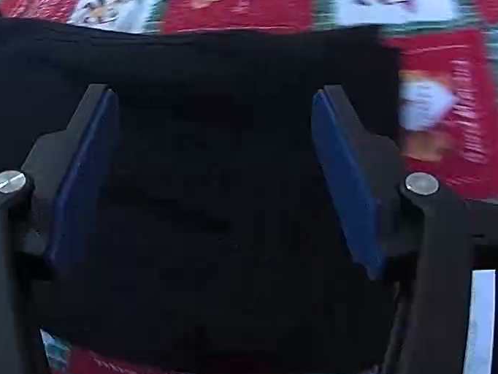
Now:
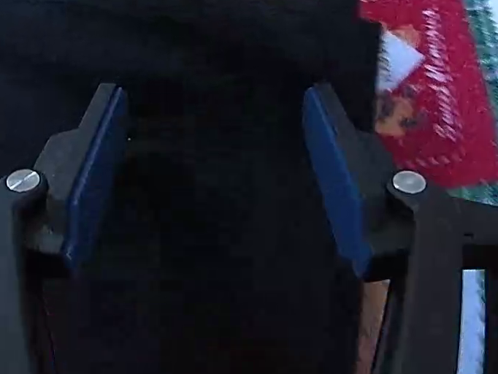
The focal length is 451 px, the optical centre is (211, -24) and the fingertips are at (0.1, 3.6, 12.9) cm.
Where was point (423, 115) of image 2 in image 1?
[452, 143]
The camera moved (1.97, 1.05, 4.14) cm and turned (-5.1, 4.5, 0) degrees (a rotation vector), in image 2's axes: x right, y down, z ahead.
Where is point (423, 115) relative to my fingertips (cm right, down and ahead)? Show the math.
Match in image 1: (452, 143)
Lens distortion: too large to triangulate
Depth ~ 13.9 cm
Right of the camera ~ 7.4 cm
Down from the camera ~ 4.8 cm
Offset = (right, down, depth) - fingertips = (7.4, 4.8, 13.9) - (0.1, 3.6, 12.9) = (7.3, 1.2, 1.0) cm
If I closed now, would that point be between the fingertips? no
